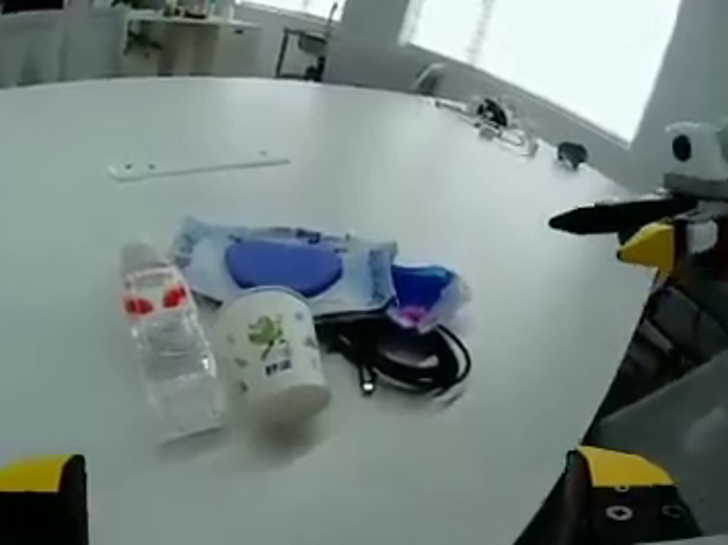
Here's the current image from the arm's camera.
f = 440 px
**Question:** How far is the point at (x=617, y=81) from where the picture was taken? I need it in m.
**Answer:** 1.948 m

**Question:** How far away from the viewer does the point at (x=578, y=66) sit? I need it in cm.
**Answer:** 207.9 cm

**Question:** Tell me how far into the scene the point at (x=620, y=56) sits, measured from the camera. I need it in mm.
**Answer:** 1889 mm

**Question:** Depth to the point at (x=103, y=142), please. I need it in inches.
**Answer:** 22.2 in

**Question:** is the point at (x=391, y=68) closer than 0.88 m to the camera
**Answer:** no

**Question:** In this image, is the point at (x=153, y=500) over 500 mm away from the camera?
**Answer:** no

